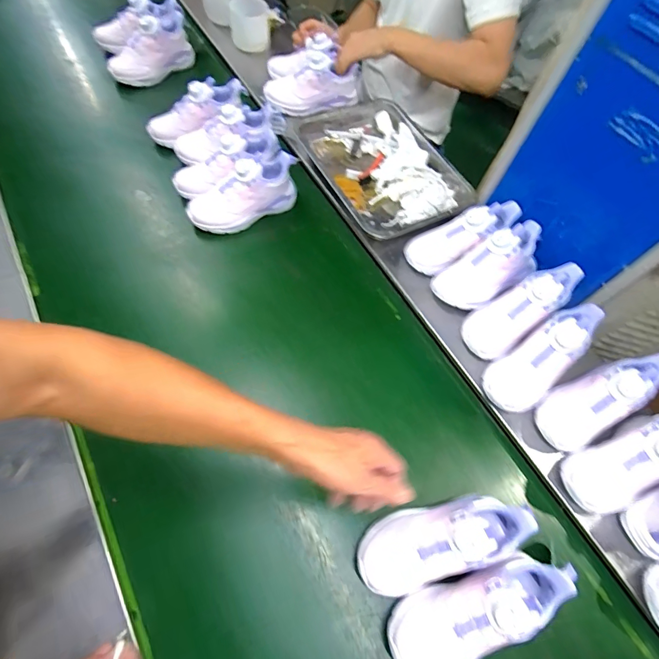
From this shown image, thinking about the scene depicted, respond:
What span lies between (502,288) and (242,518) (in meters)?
0.58

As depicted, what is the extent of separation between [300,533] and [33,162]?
0.94 m

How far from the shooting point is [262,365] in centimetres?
70.8

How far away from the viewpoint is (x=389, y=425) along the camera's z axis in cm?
64.8

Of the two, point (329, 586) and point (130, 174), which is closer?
point (329, 586)

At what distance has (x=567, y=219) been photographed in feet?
2.10

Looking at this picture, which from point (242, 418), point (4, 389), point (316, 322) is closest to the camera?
point (4, 389)

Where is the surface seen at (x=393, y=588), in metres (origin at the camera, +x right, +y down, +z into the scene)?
(0.082, 0.333, 0.498)

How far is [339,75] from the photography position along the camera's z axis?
0.87 meters

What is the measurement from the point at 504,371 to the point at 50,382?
58.9 centimetres

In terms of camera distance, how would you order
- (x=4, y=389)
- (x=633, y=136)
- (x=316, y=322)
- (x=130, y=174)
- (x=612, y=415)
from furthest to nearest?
(x=130, y=174)
(x=316, y=322)
(x=612, y=415)
(x=633, y=136)
(x=4, y=389)

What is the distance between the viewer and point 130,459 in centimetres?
56.9

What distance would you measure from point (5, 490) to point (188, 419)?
1.238ft

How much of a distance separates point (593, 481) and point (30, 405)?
2.204 ft

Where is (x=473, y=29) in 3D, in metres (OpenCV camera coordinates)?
(0.290, -0.603, 0.778)

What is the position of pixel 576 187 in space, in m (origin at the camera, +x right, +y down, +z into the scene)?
(0.388, -0.224, 0.609)

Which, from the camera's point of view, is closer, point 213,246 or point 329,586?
point 329,586

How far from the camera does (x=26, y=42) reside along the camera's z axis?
46.58 inches

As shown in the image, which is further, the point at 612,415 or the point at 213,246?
the point at 213,246

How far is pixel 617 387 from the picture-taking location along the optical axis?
56.0 cm

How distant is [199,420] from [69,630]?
377 mm

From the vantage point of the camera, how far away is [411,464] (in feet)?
2.00

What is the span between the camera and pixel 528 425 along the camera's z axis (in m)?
0.61
